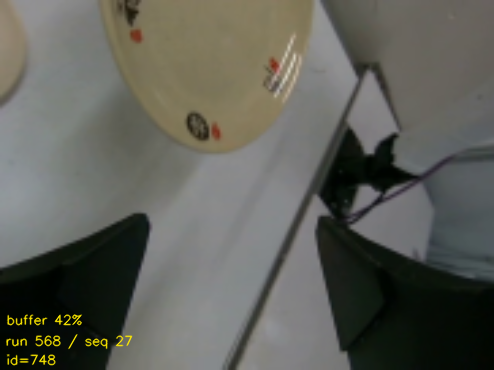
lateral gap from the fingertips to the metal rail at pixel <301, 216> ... Right 0.11 metres
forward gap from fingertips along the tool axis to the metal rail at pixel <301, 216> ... 0.23 metres
